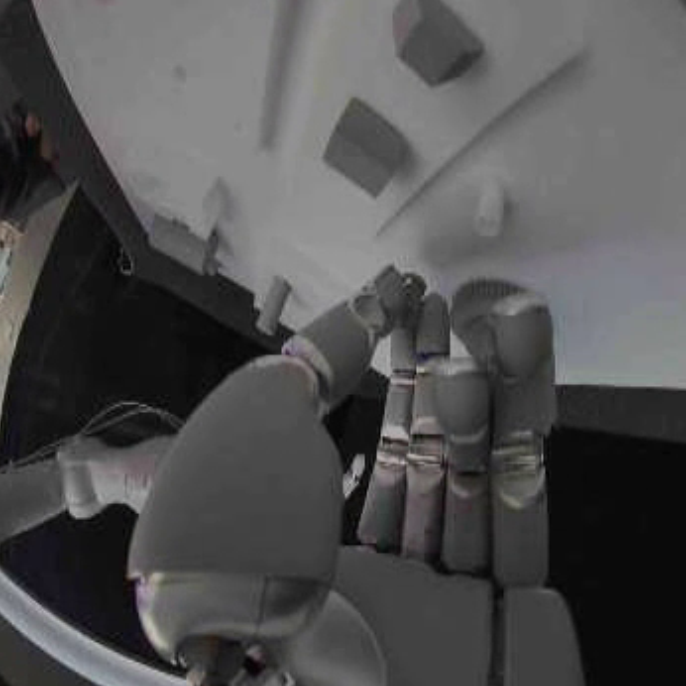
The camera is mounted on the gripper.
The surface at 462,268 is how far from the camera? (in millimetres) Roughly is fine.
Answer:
129
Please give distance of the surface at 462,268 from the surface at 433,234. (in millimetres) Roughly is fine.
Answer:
23
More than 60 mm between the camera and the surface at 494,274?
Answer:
Yes.
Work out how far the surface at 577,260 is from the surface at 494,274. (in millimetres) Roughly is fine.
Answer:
41
